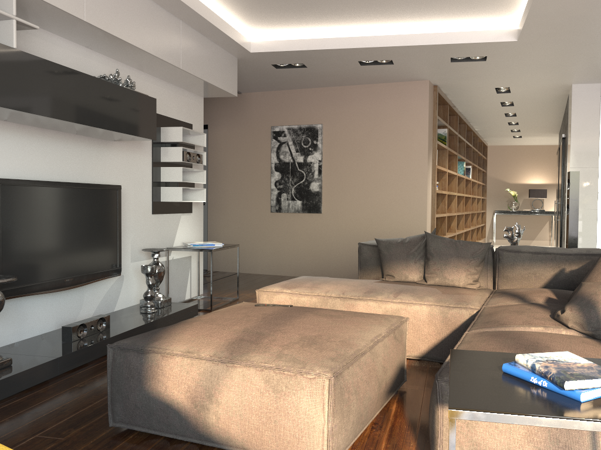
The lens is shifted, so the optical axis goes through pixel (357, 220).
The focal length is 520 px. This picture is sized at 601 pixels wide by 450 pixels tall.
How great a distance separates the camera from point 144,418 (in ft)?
6.97

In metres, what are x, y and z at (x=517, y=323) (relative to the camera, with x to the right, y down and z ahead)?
(0.76, 0.49, 2.46)

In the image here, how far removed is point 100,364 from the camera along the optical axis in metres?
3.11

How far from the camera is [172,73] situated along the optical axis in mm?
4466

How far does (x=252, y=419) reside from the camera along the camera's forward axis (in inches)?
75.7

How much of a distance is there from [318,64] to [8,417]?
4.34 meters

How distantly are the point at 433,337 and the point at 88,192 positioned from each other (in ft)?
8.35

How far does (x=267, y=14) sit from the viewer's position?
4650mm

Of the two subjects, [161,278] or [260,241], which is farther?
[260,241]

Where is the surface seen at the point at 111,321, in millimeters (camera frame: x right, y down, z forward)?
(-1788, 740, 3758)

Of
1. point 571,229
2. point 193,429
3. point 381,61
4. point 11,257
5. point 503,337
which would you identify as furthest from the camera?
point 381,61

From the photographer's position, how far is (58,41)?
11.4ft

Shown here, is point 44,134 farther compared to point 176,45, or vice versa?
point 176,45

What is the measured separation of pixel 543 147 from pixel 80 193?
450 inches

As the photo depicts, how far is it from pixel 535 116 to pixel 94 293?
7.35 meters

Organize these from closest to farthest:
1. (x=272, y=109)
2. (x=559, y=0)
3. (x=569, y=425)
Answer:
(x=569, y=425)
(x=559, y=0)
(x=272, y=109)

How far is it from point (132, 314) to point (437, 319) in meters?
2.39

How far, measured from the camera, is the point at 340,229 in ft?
22.0

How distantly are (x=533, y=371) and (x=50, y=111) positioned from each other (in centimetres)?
290

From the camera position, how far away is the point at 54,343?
3172mm

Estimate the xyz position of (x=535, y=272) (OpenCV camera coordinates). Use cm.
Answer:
(124, 37, 360)

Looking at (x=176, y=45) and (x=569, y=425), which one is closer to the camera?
(x=569, y=425)

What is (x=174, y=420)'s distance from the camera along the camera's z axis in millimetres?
2061
